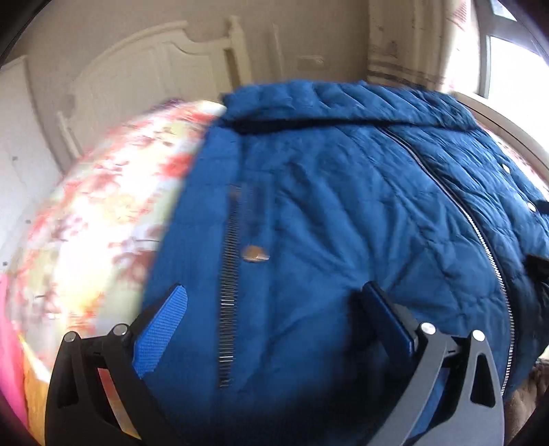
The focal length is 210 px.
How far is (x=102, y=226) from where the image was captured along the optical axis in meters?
0.180

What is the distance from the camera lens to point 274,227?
14.4 centimetres

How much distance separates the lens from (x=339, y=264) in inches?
4.53

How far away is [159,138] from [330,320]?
0.381 meters

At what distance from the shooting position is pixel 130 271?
6.08 inches

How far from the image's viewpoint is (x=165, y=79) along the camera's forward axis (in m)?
0.867

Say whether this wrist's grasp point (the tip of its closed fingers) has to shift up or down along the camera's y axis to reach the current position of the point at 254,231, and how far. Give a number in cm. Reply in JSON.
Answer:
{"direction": "up", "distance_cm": 3.1}

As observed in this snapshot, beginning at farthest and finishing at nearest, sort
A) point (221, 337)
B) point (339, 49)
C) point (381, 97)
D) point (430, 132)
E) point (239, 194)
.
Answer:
point (339, 49), point (381, 97), point (430, 132), point (239, 194), point (221, 337)

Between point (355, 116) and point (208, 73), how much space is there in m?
1.044

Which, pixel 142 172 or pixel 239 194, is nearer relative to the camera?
pixel 239 194

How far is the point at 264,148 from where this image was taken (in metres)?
0.230

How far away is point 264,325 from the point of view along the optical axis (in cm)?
10.0

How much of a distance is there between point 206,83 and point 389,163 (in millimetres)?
1151

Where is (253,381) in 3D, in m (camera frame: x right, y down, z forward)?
(-0.010, 0.076, 0.081)

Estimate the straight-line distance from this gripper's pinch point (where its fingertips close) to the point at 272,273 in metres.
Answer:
0.013

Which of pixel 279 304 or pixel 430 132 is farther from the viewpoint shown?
pixel 430 132

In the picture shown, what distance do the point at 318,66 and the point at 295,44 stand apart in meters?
0.186

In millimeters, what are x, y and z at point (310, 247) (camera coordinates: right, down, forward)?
(22, 13, 127)

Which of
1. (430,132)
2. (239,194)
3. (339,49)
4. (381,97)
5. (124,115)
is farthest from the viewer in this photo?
(124,115)

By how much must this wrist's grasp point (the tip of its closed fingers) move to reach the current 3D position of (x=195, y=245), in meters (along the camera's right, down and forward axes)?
(-0.056, -0.020, 0.013)

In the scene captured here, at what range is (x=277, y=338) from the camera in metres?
0.095

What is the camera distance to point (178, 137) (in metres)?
0.336

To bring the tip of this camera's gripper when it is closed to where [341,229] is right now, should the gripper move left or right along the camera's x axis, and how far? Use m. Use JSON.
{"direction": "right", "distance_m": 0.043}

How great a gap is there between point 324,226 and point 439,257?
0.260ft

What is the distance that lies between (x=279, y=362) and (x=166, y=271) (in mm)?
95

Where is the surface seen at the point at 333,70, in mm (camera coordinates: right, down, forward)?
(335, -883, 933)
